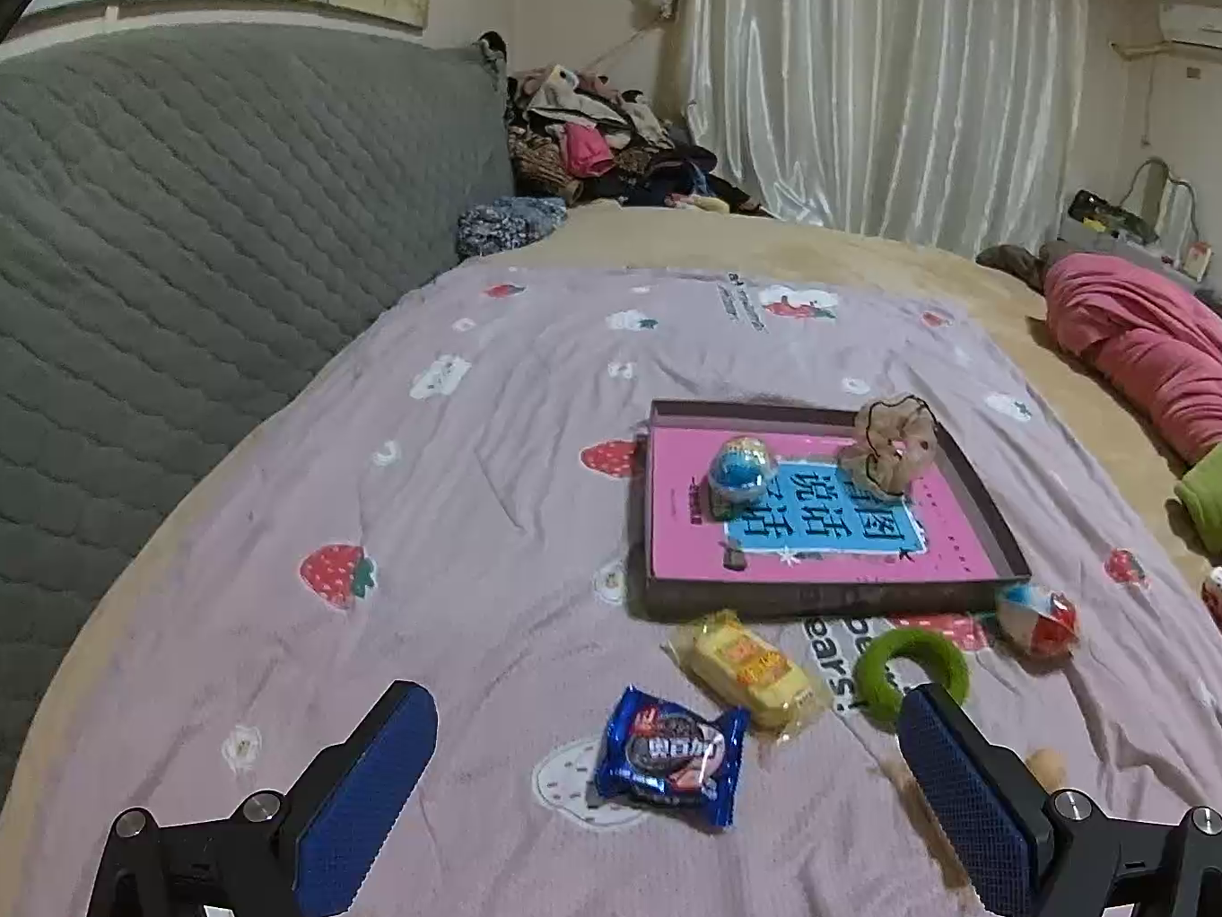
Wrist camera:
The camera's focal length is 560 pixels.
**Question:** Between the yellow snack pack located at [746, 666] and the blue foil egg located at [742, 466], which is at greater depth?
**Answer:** the blue foil egg

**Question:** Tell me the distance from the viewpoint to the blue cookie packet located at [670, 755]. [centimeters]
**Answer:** 26.9 cm

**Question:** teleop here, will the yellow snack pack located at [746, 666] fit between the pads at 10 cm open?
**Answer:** yes

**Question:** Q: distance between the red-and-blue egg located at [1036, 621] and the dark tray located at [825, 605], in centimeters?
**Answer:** 16.0 cm

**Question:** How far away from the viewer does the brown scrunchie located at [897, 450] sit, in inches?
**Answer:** 18.8 in

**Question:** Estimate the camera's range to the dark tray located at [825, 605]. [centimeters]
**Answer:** 37.7 cm

